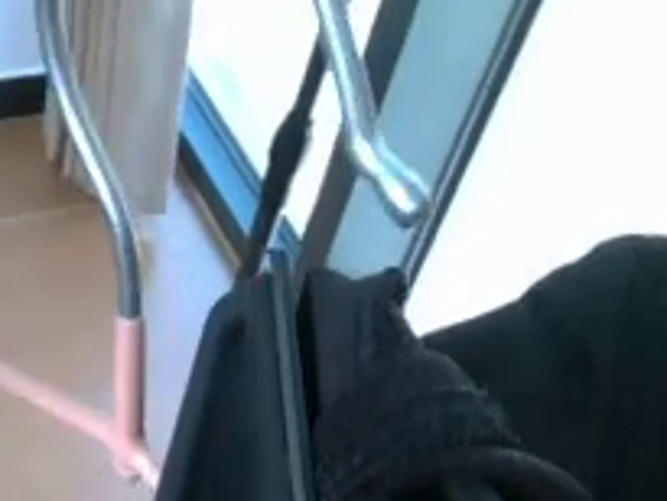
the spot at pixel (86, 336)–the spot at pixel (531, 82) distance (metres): 0.8
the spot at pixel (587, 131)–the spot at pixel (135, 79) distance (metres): 0.7
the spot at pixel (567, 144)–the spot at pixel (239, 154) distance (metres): 0.9
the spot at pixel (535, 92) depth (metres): 1.3
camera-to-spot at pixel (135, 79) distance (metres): 1.6
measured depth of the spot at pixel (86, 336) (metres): 1.7
